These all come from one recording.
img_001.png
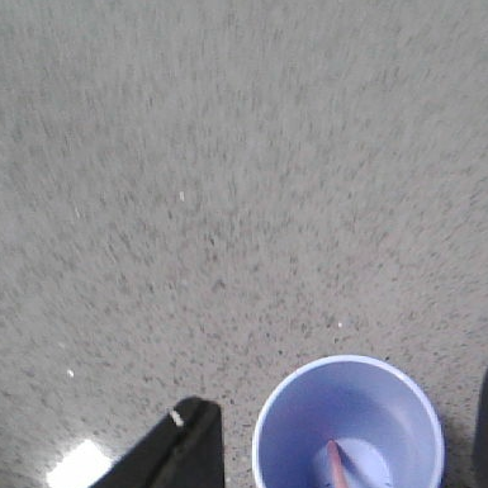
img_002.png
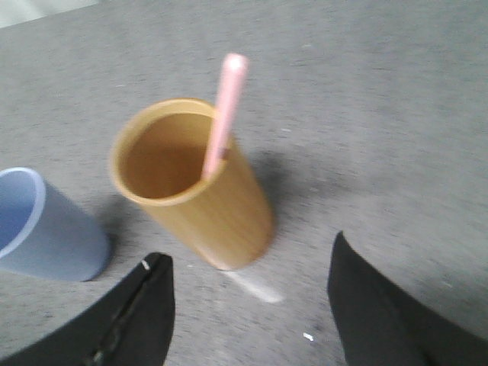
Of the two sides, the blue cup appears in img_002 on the left.
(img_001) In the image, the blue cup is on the right.
